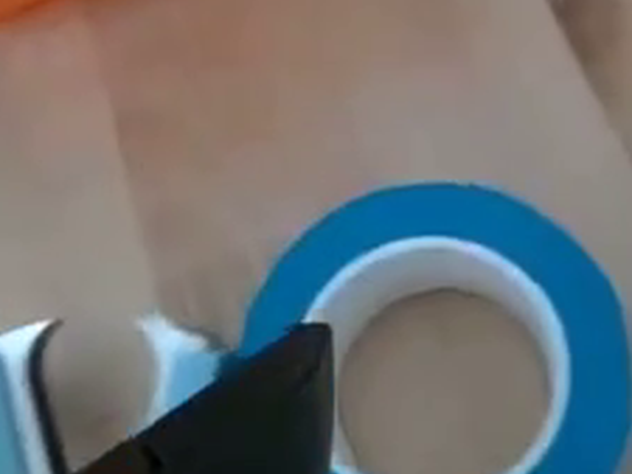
Range to the spot at (32, 186)? A rough figure will do.
Approx. 19 centimetres
Can you tell how far the spot at (563, 197) is from the camera? A rough figure will do.
Approx. 16 centimetres
Judging from the image, how far is the spot at (377, 354) from the spot at (473, 279)? A rough figure will do.
Approx. 2 centimetres
